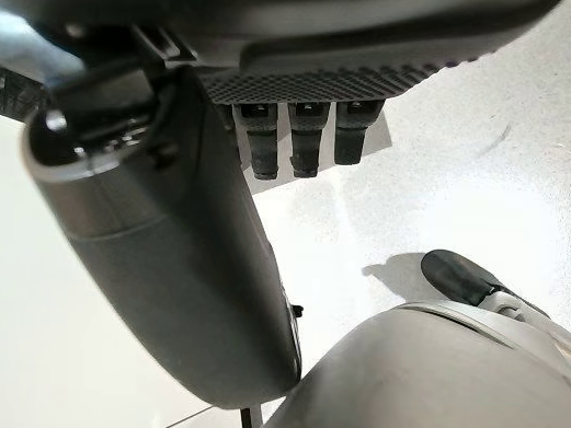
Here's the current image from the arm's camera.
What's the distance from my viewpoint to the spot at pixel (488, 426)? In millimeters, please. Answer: 88 millimeters
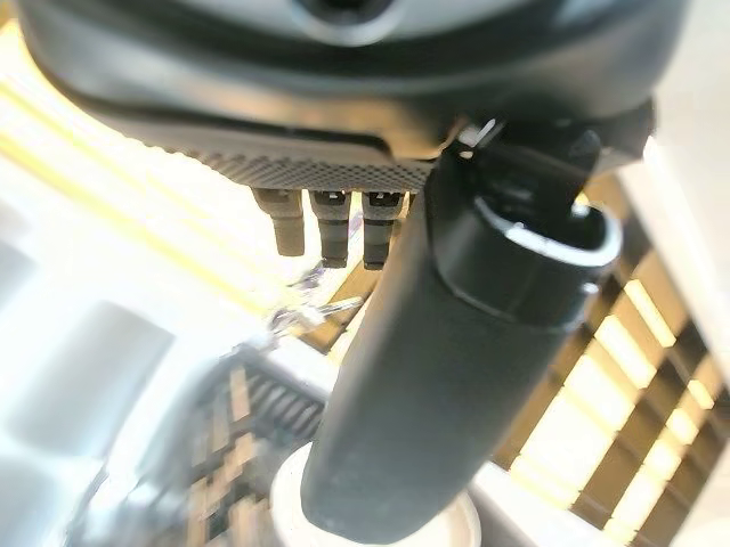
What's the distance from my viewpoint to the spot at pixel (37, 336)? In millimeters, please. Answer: 376 millimeters
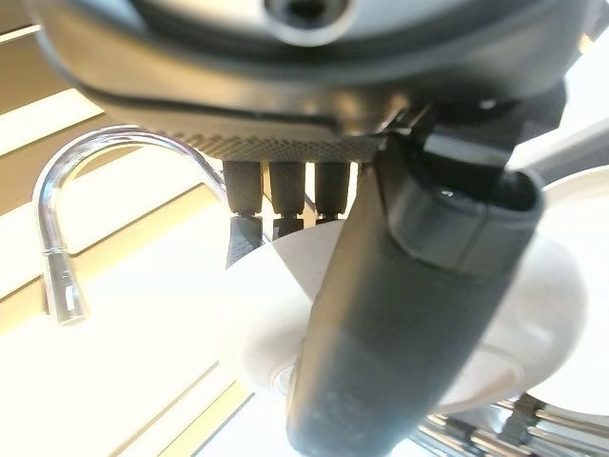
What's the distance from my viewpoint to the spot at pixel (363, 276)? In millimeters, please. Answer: 62 millimeters
